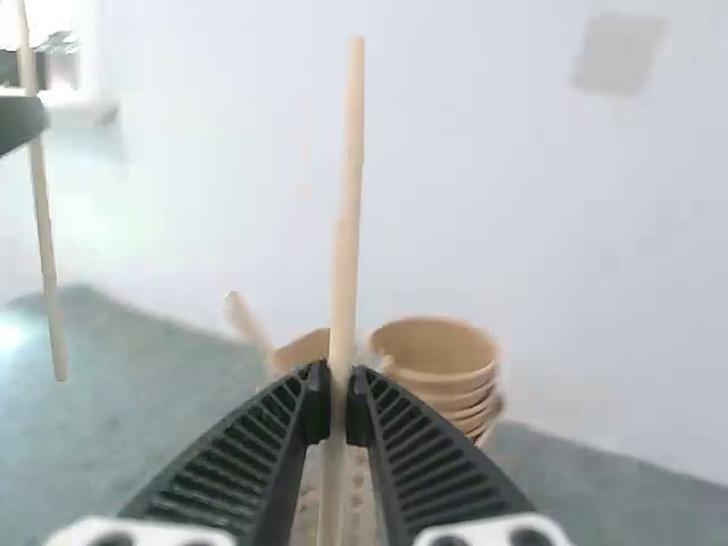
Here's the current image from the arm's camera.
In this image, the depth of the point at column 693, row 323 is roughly 45 centimetres.
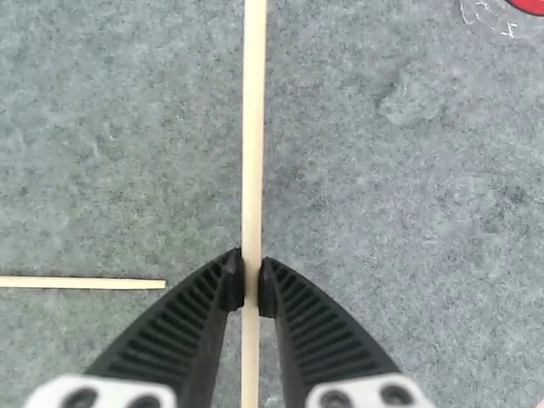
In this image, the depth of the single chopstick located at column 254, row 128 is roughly 12 centimetres.
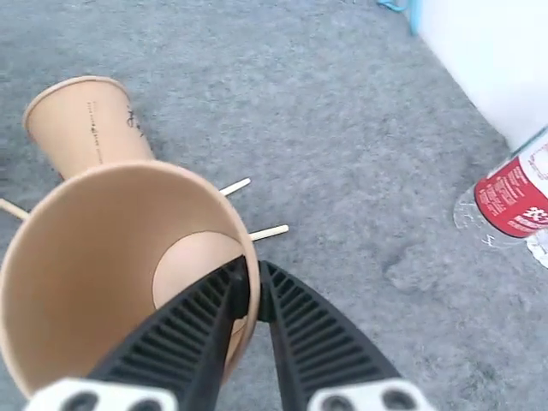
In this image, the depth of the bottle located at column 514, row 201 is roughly 29 centimetres.
